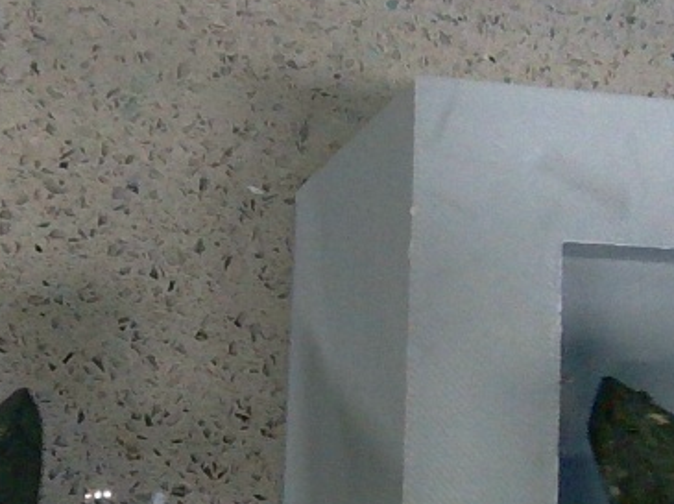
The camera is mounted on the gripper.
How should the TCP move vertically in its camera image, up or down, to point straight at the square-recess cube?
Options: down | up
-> up
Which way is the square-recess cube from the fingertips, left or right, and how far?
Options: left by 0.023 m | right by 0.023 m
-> right by 0.023 m
